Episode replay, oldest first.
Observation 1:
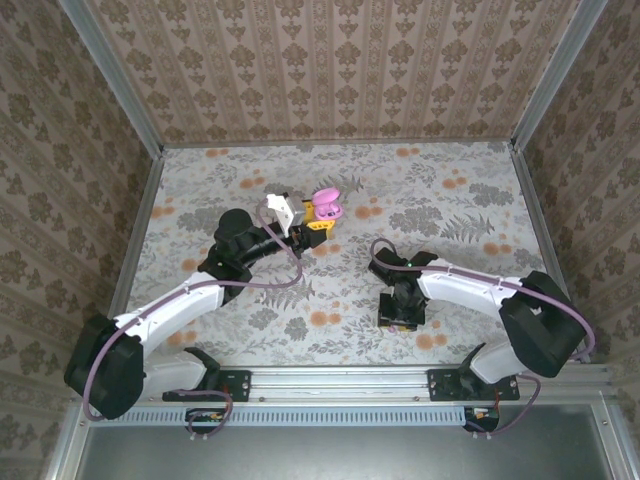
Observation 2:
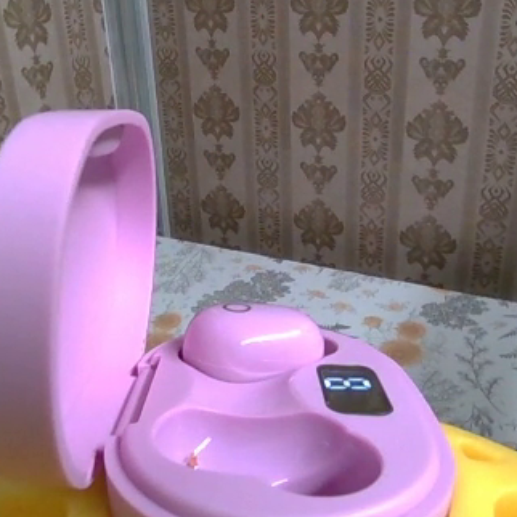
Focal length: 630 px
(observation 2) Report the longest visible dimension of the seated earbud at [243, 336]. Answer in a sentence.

I'd say 20 mm.

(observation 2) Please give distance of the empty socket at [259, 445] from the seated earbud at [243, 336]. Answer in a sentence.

I'd say 18 mm.

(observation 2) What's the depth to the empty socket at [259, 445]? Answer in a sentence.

The camera is 73 mm from the empty socket at [259, 445].

